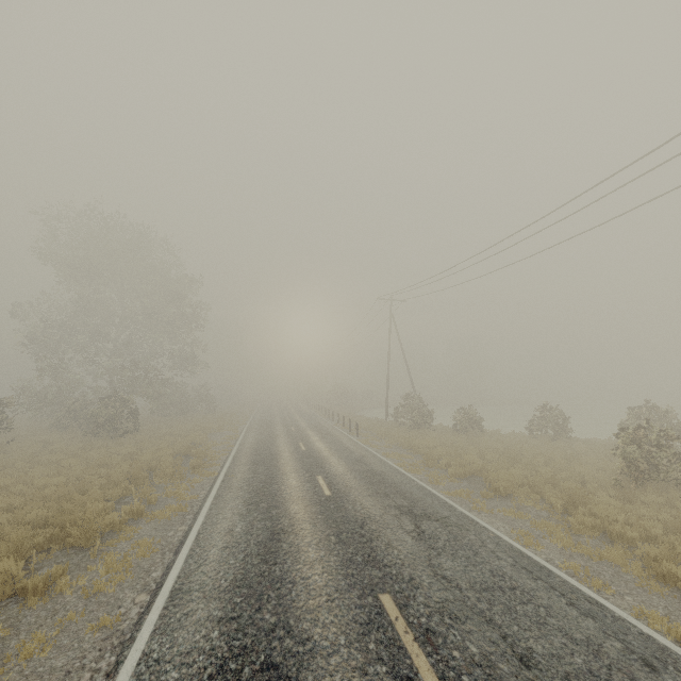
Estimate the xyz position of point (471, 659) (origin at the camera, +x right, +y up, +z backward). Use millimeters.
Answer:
(1681, -4076, -4355)

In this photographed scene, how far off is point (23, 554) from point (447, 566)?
8.67 m

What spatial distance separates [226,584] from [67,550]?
441cm

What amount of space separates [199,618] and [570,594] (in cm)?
616

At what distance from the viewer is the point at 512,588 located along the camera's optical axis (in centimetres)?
593

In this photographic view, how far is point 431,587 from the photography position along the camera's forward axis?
588 centimetres

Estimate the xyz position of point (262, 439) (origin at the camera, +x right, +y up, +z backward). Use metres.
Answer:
(-4.87, -6.20, -21.22)

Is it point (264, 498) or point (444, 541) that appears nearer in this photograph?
point (444, 541)

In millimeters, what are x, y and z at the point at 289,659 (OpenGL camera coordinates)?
(-649, -4091, -4371)

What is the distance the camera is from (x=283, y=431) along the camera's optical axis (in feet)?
80.8

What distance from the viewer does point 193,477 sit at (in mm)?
13703

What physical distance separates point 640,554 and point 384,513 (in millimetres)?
5502

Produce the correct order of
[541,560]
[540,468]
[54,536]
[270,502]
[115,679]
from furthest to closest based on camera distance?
[540,468] > [270,502] > [54,536] > [541,560] > [115,679]

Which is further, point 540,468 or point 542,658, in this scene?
point 540,468

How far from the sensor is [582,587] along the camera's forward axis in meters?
6.10

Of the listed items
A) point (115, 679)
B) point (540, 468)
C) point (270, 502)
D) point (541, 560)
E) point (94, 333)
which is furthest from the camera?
point (94, 333)

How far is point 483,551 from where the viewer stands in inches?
286

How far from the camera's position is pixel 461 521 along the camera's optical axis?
8891 millimetres

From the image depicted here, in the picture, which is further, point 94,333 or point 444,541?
point 94,333

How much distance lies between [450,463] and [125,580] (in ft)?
41.8

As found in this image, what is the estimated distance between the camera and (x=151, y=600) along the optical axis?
5.81 meters

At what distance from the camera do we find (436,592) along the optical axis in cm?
576
